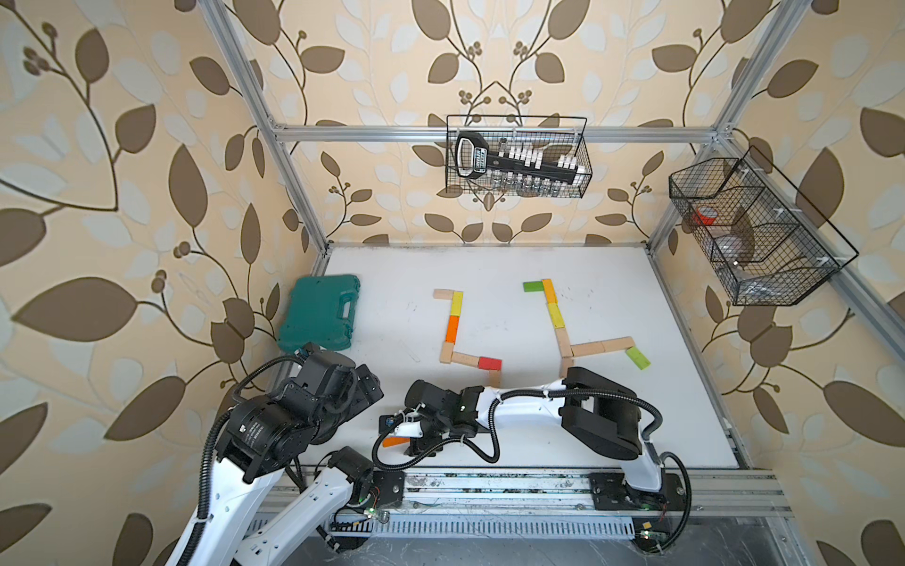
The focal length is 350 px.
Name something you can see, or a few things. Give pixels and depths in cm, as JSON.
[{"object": "wooden block", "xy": [586, 348], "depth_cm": 96.6}, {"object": "orange block upright", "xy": [451, 334], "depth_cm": 99.8}, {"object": "wooden block upright", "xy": [620, 344], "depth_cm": 97.8}, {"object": "orange-yellow block", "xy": [548, 286], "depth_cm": 110.1}]
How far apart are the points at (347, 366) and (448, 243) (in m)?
0.821
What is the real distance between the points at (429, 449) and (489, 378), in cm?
33.3
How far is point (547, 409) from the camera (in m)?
0.511
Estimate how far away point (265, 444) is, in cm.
38.7
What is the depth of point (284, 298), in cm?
102.9
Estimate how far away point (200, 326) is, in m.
0.719
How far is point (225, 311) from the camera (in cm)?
78.6
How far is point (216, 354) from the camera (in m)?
0.757
